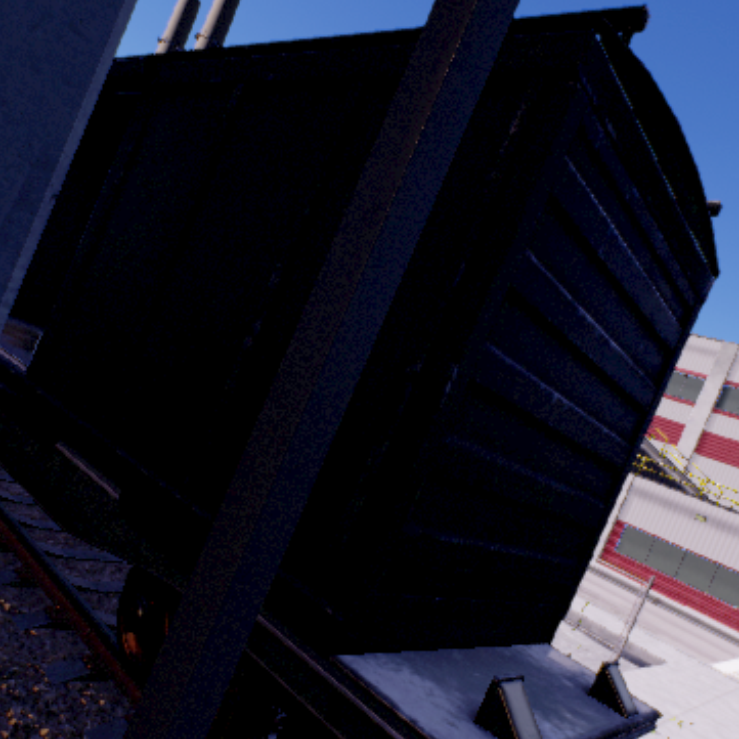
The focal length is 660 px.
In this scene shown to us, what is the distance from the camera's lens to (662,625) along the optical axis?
22.4 meters

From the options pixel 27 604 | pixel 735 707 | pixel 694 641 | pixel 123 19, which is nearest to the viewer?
pixel 123 19

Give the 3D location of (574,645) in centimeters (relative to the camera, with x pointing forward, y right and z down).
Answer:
(1467, 471, 640)

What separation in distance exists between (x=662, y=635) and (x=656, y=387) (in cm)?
1825

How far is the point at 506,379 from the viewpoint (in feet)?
12.1

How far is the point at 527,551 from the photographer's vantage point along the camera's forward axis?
180 inches

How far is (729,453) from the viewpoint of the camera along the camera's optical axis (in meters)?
38.5

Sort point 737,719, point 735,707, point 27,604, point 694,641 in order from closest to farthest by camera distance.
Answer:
point 27,604, point 737,719, point 735,707, point 694,641

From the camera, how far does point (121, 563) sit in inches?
288

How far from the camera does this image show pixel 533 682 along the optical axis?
4.19m

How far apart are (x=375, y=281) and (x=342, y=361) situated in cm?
26

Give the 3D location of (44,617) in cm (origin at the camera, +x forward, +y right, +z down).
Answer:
(530, -273, 209)

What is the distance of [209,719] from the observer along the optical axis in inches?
79.0

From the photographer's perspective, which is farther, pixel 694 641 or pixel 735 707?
pixel 694 641

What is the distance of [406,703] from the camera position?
3.06 meters

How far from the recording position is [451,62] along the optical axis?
2.02 metres

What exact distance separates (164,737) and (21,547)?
5.23 metres

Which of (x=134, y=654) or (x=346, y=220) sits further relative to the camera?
(x=134, y=654)

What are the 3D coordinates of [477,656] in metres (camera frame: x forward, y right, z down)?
(4.26, 0.73, 1.94)

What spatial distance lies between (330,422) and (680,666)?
54.0 feet

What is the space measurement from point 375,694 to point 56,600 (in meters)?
3.81

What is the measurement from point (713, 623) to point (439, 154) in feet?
104

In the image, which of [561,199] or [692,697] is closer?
[561,199]
